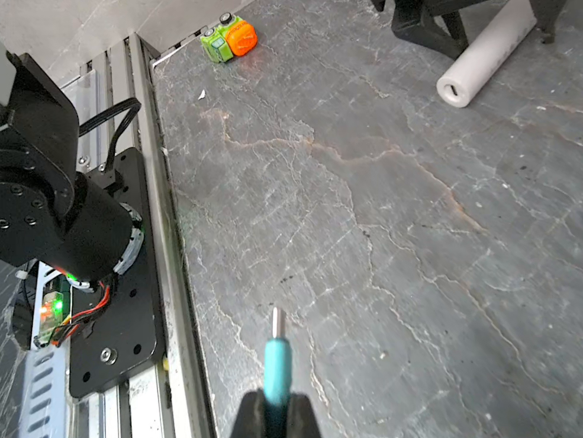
Operator: How far apart, point to point, are the teal charging plug at (275, 357) and the spot at pixel (225, 219)? A rough figure will do.
Robot: Around 218 mm, point to point.
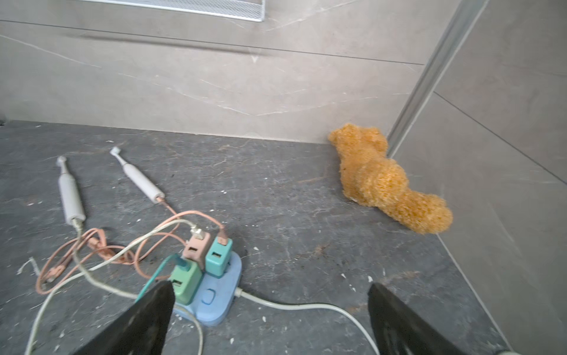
Operator: How far apart, point to point, are the spot at pixel (207, 44) and the green adapter at (184, 278)? A rough figure will do.
Robot: Around 474 mm, point to point.
